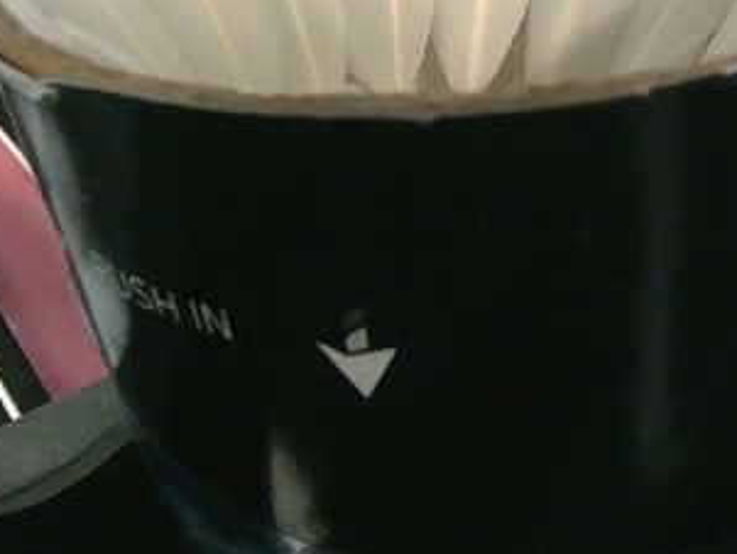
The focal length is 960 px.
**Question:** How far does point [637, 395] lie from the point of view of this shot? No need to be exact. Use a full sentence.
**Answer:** The range from the camera to point [637, 395] is 64 mm.

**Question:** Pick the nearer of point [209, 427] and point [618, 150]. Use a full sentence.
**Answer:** Weighing point [209, 427] against point [618, 150] for camera distance, the nearer is point [618, 150].

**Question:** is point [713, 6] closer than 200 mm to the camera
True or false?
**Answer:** true

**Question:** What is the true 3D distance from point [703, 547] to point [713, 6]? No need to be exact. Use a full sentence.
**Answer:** Point [703, 547] and point [713, 6] are 50 mm apart.

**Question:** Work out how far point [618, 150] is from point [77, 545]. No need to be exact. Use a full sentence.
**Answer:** Point [77, 545] lies at a distance from point [618, 150] of about 53 mm.

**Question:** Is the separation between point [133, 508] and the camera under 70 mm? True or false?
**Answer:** false

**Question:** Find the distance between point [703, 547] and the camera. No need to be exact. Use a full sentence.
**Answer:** The estimated depth of point [703, 547] from the camera is 76 mm.

